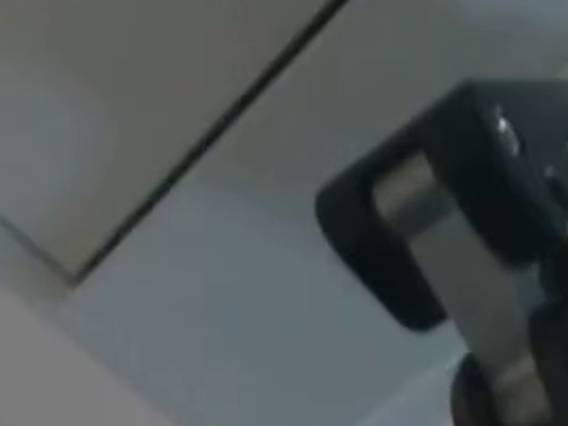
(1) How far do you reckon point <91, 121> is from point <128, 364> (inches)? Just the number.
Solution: 2.8
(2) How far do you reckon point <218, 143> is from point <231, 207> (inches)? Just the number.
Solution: 0.7
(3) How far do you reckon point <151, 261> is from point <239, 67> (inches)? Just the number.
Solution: 2.4
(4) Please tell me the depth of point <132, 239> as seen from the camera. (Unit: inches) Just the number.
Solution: 13.3
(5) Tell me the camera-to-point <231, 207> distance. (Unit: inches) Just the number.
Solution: 12.8
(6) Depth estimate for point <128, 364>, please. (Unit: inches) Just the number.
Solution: 14.1
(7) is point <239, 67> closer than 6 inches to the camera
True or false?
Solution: False
